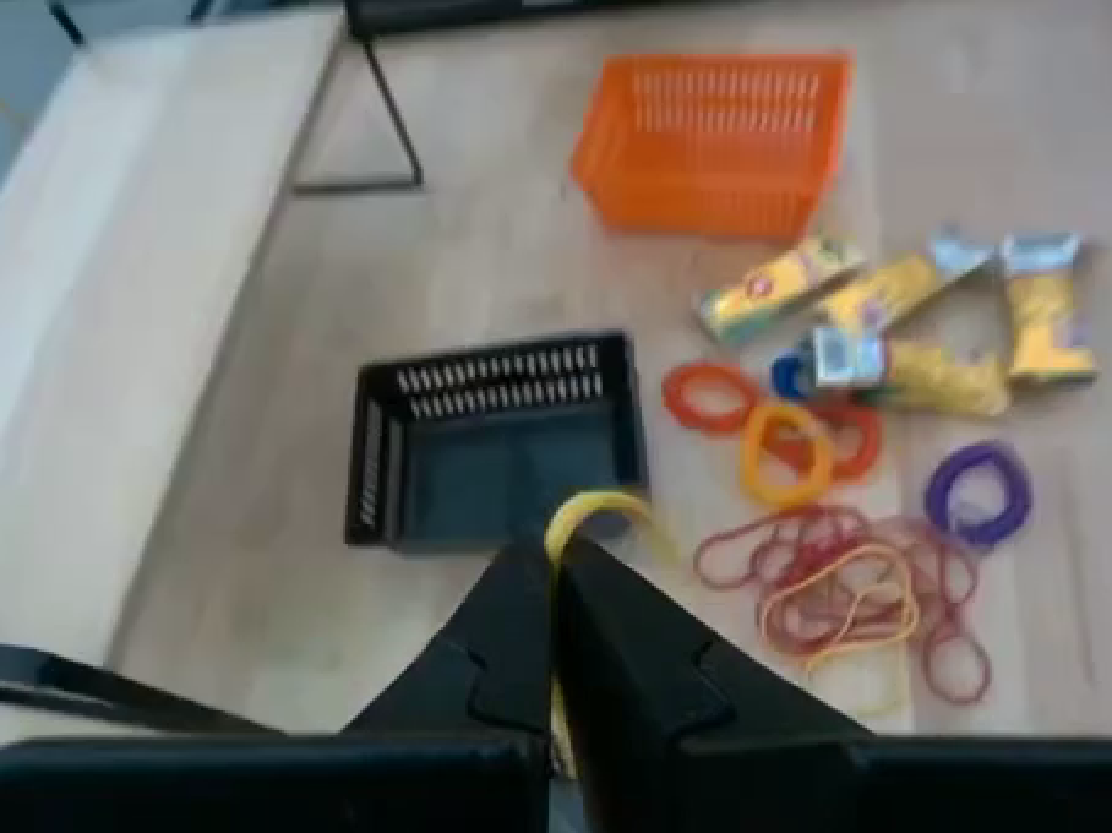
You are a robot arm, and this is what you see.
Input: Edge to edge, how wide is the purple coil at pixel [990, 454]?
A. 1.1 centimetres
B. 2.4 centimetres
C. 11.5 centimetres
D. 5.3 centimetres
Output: D
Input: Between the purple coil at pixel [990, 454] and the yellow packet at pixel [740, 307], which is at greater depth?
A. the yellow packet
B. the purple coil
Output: A
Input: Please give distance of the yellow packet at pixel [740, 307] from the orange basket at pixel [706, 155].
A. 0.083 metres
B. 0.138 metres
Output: B
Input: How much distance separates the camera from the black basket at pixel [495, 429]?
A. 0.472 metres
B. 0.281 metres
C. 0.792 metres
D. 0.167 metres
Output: A
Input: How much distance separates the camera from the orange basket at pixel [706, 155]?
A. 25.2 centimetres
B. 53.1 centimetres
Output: B
